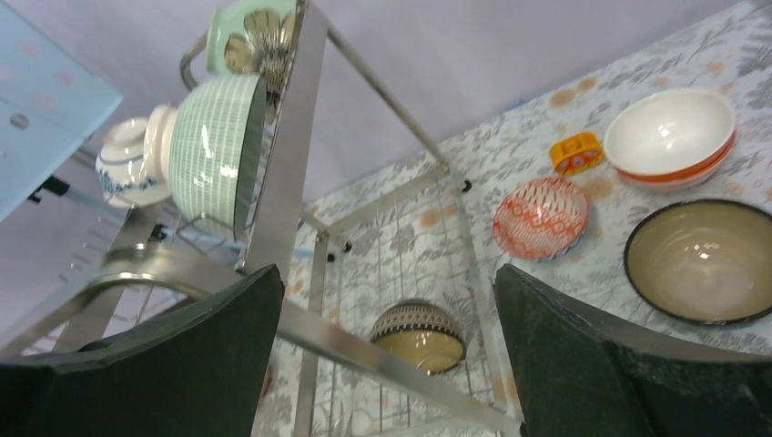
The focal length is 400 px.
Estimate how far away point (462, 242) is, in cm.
60.7
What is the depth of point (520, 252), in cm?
49.2
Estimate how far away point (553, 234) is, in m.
0.51
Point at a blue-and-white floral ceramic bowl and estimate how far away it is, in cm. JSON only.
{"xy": [135, 188], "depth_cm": 40.0}
